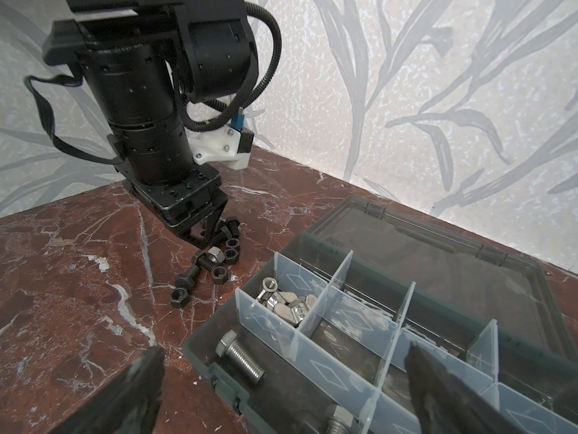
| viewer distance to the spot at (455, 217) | 19.4 inches |
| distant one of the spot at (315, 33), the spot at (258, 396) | the spot at (315, 33) |
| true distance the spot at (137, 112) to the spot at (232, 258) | 8.3 inches |
